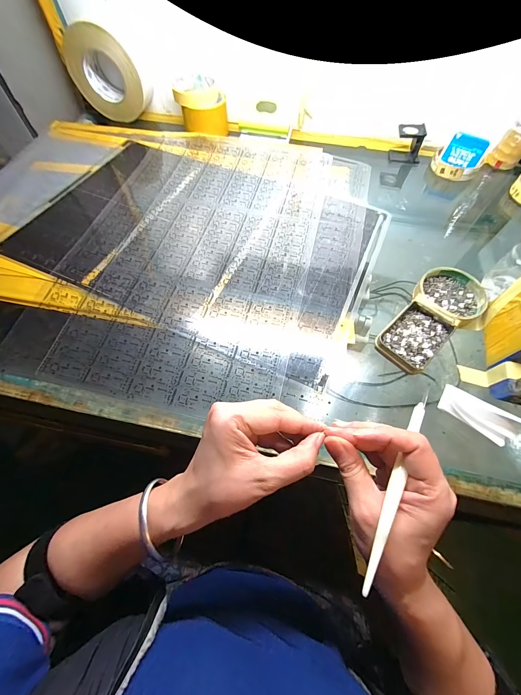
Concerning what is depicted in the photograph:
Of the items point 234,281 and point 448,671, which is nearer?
point 448,671

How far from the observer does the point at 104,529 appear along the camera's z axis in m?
0.219

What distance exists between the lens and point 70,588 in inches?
8.33

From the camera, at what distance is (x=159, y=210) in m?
0.443

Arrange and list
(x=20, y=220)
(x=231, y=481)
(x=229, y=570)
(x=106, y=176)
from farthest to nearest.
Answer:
(x=106, y=176)
(x=20, y=220)
(x=229, y=570)
(x=231, y=481)

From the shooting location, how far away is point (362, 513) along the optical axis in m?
0.190

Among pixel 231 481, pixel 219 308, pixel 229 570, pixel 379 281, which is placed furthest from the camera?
pixel 379 281

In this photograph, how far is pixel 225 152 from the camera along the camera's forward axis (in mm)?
523

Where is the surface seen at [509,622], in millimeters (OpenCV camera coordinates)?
(993, 1098, 1099)

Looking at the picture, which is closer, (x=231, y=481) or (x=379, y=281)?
(x=231, y=481)

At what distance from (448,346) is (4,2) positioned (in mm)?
1146

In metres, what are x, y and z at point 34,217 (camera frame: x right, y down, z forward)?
(-0.360, -0.206, 0.438)

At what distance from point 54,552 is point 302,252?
0.422 metres

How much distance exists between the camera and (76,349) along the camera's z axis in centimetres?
32.7

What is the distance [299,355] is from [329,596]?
341 mm

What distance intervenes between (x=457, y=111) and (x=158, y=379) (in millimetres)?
727

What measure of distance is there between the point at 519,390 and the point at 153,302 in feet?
1.374

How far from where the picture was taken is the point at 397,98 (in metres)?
0.549

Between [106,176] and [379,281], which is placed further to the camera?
[379,281]

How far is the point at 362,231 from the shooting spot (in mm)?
425

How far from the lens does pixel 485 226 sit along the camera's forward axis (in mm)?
715

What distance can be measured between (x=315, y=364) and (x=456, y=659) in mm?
246

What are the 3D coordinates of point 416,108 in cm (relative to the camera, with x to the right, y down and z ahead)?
(31.2, -47.9, 55.1)
